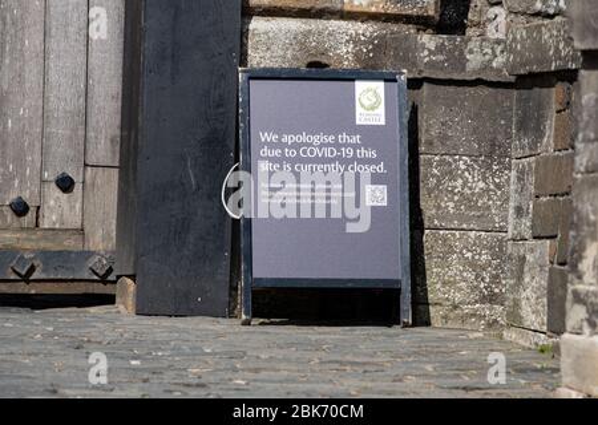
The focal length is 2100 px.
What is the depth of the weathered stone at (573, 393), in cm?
672.6
